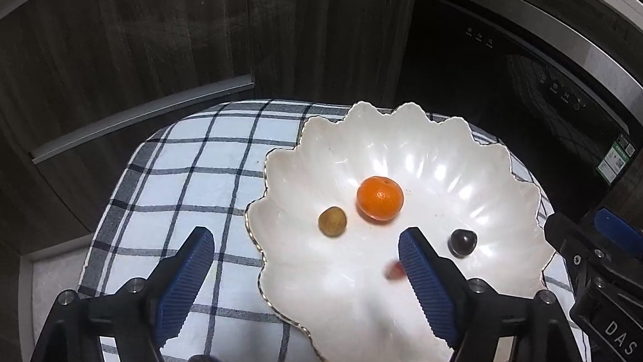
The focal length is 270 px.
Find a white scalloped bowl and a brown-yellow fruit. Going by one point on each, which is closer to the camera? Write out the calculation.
White scalloped bowl: pixel (364, 323), depth ≈ 19.2 cm
Brown-yellow fruit: pixel (332, 221), depth ≈ 24.5 cm
Comparison: 19.2 < 24.5
Closer: white scalloped bowl
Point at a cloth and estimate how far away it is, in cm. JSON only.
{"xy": [197, 173], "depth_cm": 30.6}
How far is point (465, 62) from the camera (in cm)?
49.8
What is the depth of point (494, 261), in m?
0.21
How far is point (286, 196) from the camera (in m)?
0.24
